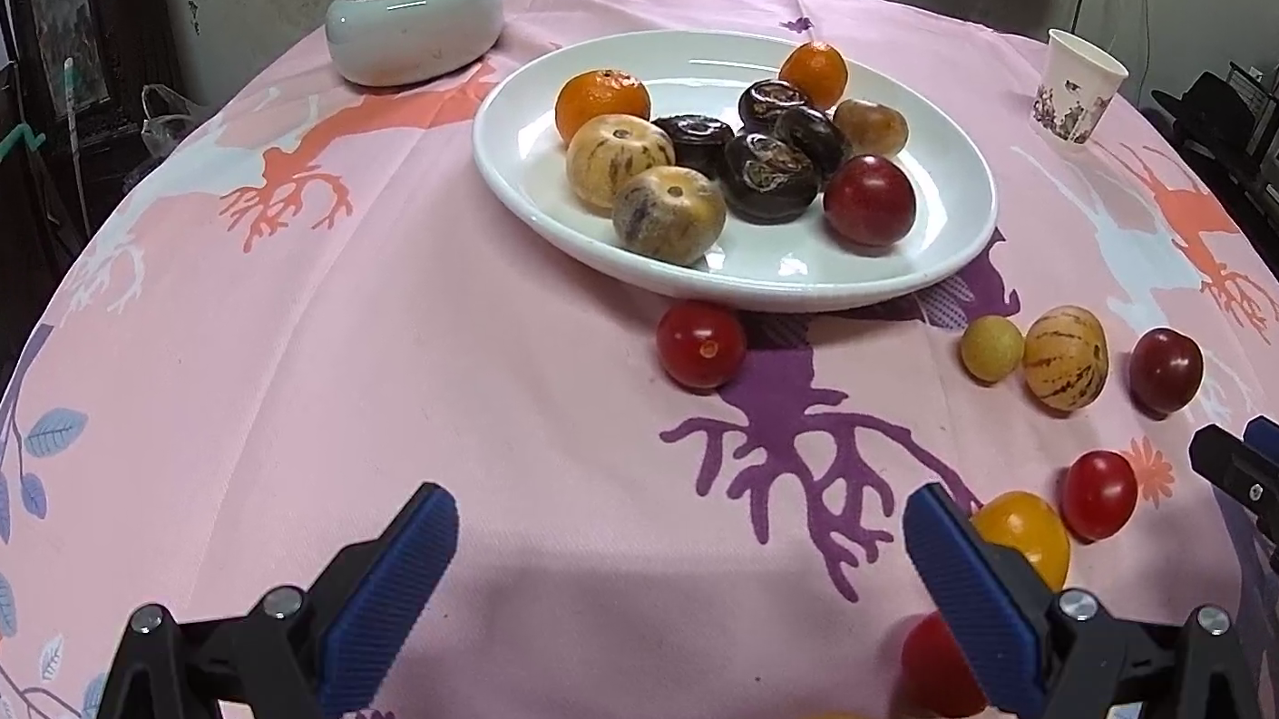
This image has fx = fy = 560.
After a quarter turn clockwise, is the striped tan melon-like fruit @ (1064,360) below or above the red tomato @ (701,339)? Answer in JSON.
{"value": "below"}

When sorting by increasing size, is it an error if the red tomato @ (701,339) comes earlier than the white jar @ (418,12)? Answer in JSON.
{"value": "no"}

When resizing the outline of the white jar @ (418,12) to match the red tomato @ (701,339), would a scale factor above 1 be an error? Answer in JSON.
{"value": "yes"}

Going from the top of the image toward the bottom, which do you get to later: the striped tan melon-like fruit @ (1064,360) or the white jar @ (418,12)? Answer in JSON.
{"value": "the striped tan melon-like fruit"}

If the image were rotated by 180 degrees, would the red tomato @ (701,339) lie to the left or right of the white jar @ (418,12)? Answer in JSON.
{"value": "left"}

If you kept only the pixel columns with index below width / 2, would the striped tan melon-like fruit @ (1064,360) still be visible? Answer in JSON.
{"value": "no"}

